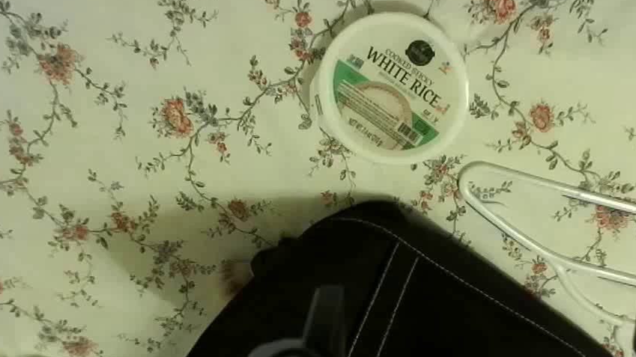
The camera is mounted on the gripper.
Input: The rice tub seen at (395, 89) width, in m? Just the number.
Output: 0.139
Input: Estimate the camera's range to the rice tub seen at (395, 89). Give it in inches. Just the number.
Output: 19.5
